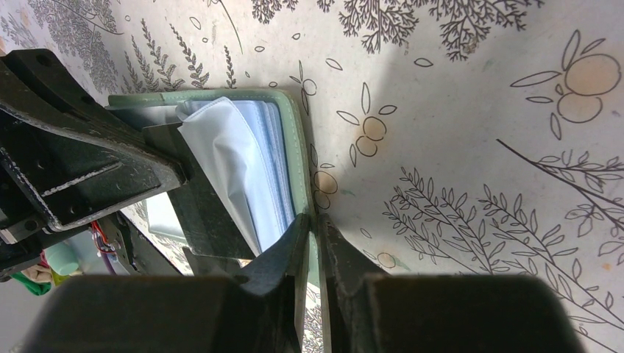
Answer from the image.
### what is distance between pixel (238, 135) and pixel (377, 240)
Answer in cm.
8.0 cm

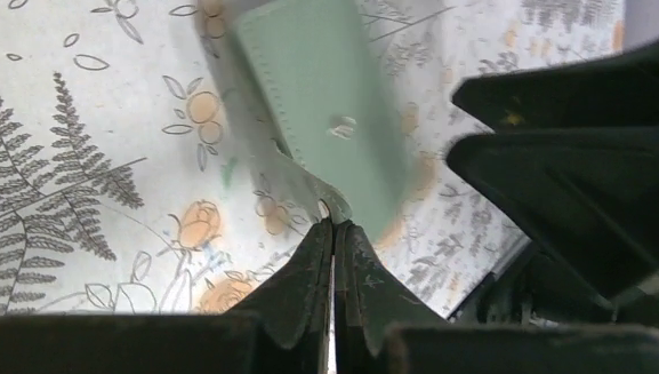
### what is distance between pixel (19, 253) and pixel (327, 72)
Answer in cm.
12.1 cm

